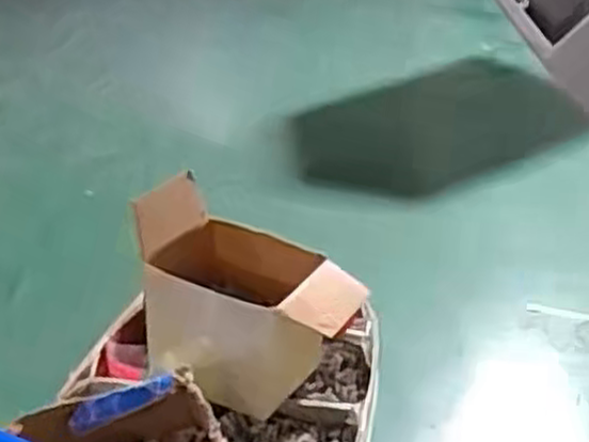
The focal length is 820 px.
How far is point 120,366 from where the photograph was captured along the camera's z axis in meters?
0.817

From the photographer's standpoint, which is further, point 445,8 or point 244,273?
point 445,8

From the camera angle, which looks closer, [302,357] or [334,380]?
[302,357]

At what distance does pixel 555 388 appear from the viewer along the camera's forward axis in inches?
56.12

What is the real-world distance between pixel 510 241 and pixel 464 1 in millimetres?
1067

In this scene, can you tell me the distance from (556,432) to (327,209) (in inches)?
29.44

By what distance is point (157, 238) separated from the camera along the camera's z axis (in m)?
0.755

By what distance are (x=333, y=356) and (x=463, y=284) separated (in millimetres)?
906

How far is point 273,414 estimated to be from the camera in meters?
0.778

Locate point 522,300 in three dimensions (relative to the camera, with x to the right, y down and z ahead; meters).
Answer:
(0.460, 0.162, 1.624)

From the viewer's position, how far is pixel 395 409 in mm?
1434

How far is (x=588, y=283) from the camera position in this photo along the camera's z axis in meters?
1.598

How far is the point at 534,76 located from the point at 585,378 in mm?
1086

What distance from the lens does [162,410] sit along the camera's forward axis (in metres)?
0.703

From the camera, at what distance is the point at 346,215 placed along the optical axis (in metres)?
1.832

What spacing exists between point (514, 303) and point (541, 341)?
9.9 cm

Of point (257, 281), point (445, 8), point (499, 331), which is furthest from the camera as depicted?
point (445, 8)

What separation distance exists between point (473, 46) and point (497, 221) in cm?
99.2

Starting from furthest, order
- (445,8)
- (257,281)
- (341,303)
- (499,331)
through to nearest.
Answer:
1. (445,8)
2. (499,331)
3. (257,281)
4. (341,303)

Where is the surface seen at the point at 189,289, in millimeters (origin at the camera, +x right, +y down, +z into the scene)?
(-88, 59, 729)

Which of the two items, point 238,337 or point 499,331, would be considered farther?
point 499,331

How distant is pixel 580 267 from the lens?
63.82 inches

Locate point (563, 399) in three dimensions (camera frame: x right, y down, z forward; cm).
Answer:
(46.8, 31.3, 139.0)
